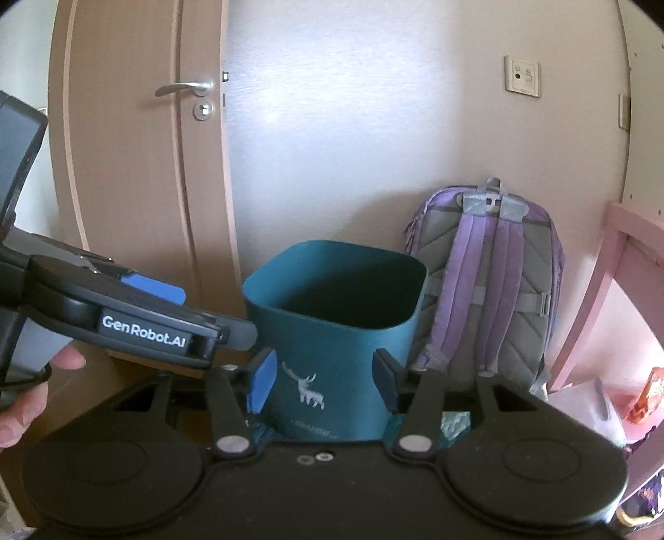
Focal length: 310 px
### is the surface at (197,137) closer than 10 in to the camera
no

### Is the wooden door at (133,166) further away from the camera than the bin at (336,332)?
yes

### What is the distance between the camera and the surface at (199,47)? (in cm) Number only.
53.7

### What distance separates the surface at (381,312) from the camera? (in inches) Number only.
20.3

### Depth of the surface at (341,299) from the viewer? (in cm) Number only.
53.9

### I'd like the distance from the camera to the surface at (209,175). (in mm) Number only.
688

